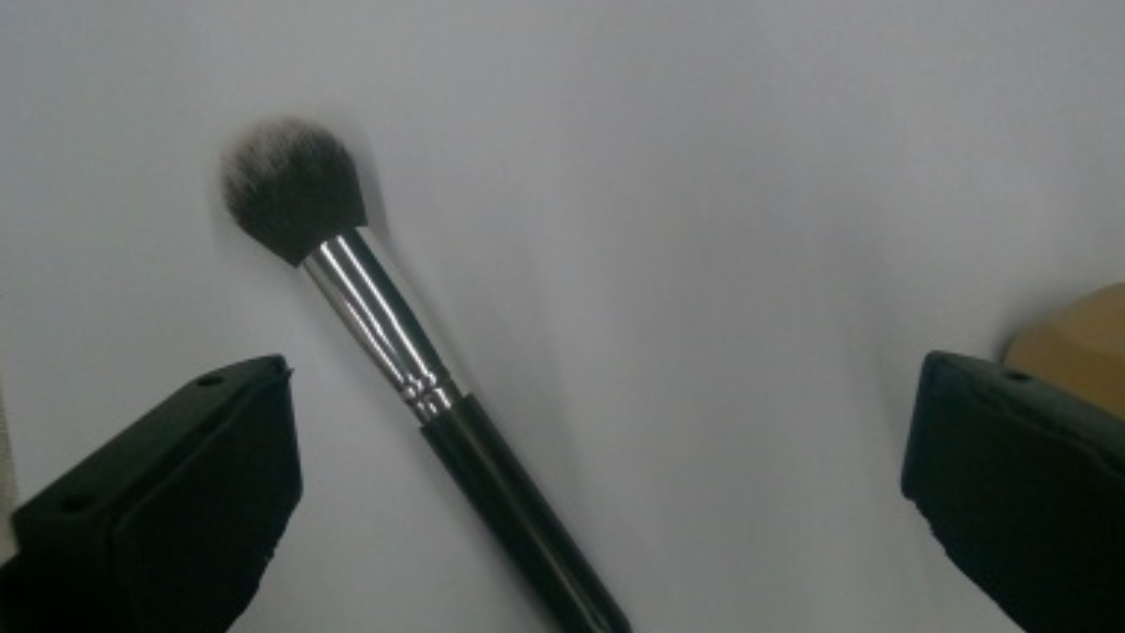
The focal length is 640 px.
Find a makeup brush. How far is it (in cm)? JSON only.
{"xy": [407, 351], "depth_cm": 16.4}
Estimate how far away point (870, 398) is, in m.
0.18
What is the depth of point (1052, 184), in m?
0.19
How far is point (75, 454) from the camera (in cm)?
16.4
